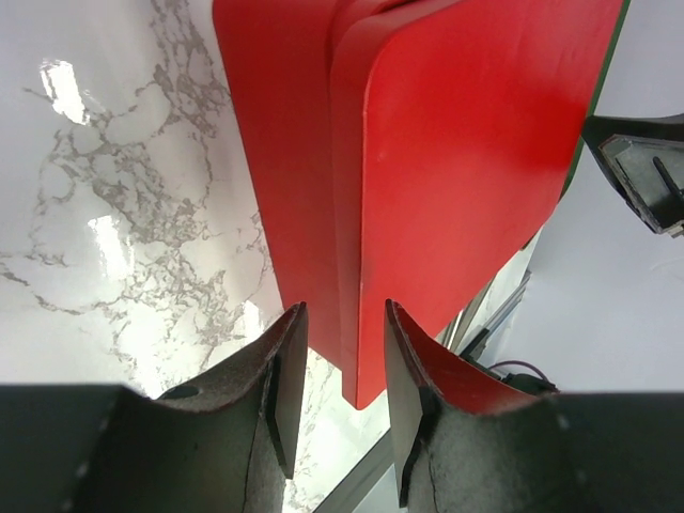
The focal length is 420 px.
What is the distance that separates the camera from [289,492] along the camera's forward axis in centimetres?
10.0

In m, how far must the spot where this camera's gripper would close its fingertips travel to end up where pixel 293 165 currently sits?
0.06

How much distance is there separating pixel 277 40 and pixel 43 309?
11.7 centimetres

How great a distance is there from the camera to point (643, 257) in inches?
28.11

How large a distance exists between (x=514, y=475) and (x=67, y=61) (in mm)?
143

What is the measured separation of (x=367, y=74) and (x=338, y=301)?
10.2 centimetres

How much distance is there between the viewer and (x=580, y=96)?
26.6 centimetres

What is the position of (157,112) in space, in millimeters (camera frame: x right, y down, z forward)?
(-65, -50, 141)

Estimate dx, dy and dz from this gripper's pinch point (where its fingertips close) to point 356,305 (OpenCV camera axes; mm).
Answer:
(5, -1, 8)

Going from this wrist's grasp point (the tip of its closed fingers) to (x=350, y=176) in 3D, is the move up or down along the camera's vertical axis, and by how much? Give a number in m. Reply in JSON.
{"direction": "up", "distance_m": 0.042}

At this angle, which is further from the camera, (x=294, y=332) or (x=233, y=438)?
(x=294, y=332)

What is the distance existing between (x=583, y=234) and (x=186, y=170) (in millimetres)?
777

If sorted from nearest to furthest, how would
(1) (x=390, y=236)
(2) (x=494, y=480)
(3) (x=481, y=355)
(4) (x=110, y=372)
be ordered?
(2) (x=494, y=480)
(1) (x=390, y=236)
(4) (x=110, y=372)
(3) (x=481, y=355)

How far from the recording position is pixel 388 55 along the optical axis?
10.1cm

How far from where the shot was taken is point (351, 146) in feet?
0.38

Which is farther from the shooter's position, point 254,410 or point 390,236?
point 390,236

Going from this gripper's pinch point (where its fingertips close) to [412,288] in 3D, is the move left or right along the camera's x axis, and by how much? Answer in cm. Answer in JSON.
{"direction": "right", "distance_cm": 3.0}

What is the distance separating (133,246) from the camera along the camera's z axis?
15.6cm

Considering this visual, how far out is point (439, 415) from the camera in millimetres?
57

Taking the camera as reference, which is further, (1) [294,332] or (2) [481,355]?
(2) [481,355]

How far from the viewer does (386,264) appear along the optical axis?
6.07 inches

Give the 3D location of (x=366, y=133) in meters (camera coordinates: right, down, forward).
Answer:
(0.005, -0.033, 0.109)

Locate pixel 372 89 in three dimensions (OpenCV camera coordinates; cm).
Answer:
(0.6, -4.2, 10.3)

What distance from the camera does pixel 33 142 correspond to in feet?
0.39

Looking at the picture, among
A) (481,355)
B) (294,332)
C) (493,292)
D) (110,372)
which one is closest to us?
(294,332)

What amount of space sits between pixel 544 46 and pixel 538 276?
758mm

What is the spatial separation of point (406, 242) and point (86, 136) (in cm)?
11.2
